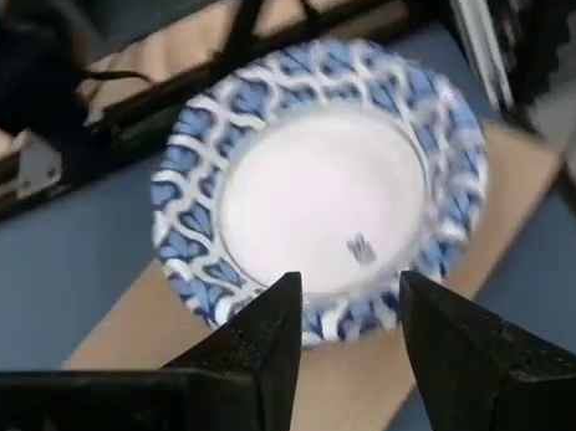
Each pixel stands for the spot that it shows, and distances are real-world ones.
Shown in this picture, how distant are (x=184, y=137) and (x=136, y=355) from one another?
14.8cm

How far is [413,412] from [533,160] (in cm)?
16.6

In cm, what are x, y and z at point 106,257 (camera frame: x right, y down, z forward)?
(-16.0, 3.8, 36.6)

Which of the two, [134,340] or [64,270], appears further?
[64,270]

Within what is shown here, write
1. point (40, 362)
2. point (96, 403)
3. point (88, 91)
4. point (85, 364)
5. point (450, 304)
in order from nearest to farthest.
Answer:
point (96, 403) < point (450, 304) < point (85, 364) < point (40, 362) < point (88, 91)

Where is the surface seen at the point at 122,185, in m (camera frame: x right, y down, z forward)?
(-0.160, -0.029, 0.401)

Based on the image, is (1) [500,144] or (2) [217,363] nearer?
(2) [217,363]

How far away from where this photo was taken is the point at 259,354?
2.47 inches

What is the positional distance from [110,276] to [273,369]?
1.068ft

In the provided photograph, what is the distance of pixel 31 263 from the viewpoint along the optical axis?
0.395m

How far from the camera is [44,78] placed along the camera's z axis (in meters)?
0.333

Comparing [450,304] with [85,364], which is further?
[85,364]

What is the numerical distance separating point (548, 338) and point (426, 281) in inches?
7.17

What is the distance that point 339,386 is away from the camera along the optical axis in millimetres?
221

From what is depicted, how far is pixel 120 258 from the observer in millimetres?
359

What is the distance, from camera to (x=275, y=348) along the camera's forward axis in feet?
0.224

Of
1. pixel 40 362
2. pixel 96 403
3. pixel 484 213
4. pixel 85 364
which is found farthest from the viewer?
pixel 40 362

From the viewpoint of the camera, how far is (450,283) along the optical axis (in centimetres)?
22.1

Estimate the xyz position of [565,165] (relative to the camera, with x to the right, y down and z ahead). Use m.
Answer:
(0.185, -0.033, 0.255)

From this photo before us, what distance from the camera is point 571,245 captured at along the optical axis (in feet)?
0.787

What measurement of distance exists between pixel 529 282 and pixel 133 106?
14.89 inches

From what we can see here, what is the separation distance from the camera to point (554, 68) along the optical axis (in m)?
0.291

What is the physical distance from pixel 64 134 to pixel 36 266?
0.416 feet
